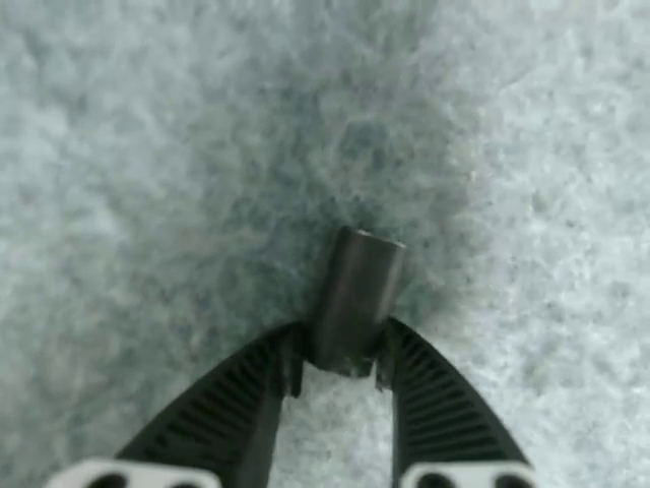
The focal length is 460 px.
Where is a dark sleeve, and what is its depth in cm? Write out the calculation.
Position in the image: (355, 296)
Edge pixels: (333, 370), (375, 237)
Size in pixels = sqrt((375 - 333)**2 + (370 - 237)**2) = 139 px
Actual size ~ 3.4 cm
Distance = focal length * actual size / size in pixels = 460 * 3.4 / 139 = 11.3 cm
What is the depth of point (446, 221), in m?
0.107
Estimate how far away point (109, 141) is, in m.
0.092
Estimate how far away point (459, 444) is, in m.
0.082
